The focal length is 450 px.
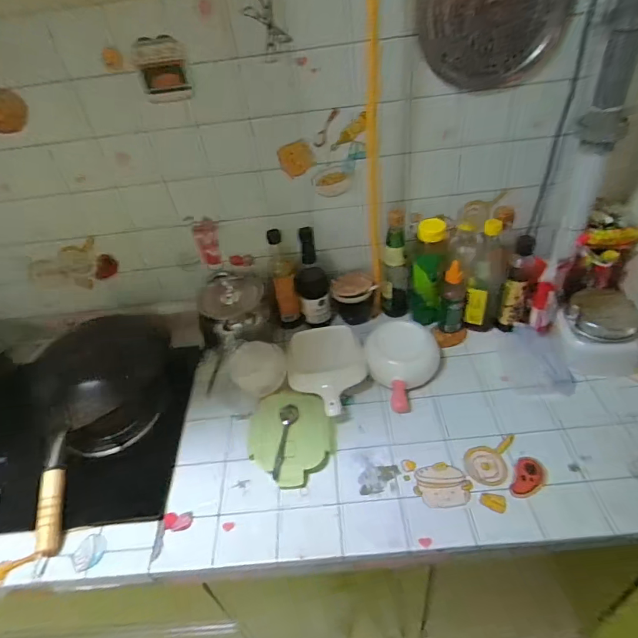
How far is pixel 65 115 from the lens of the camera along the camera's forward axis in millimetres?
812

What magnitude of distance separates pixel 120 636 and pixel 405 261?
1281mm

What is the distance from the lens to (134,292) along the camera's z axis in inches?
41.88

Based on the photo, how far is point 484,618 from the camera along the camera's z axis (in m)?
1.130

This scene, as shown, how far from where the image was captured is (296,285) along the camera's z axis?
987 mm

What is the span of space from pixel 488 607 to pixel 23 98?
1.496 meters

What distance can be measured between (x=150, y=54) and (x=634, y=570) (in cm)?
121.8

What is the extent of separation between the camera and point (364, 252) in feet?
3.149

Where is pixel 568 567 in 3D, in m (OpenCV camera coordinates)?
(0.525, 0.522, 0.941)

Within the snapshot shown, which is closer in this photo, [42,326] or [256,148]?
[256,148]

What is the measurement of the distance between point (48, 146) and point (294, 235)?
49.6 cm

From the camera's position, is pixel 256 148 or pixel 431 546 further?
pixel 256 148

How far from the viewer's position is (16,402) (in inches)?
36.27

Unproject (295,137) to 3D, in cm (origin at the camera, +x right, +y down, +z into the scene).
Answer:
(-4.4, -34.5, 85.0)

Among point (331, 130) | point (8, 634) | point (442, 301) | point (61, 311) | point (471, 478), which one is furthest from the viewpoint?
point (8, 634)

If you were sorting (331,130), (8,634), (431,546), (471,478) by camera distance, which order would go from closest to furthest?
(431,546)
(471,478)
(331,130)
(8,634)

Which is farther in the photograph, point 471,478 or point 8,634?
point 8,634

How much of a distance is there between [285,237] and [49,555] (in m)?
0.687

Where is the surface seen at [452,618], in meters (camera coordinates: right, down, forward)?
(0.348, 0.779, 1.164)

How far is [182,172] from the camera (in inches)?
34.92

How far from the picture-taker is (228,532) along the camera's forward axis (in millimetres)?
719

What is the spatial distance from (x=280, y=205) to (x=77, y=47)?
429 millimetres

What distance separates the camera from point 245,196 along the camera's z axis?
920mm
